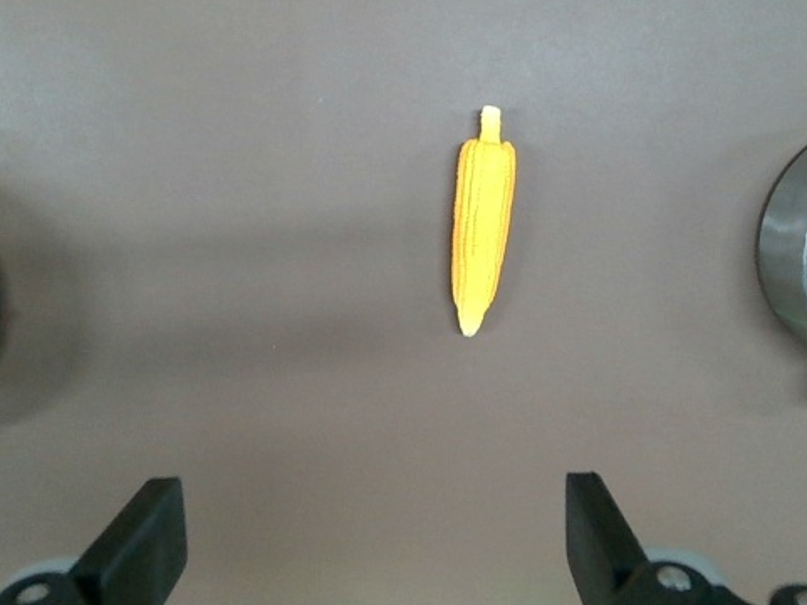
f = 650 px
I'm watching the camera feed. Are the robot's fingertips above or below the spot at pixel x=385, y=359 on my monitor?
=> below
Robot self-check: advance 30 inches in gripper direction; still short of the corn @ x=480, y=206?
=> no
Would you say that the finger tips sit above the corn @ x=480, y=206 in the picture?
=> no
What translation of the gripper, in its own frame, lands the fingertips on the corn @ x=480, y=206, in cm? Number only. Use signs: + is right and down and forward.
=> 6.8, -4.7, 41.9
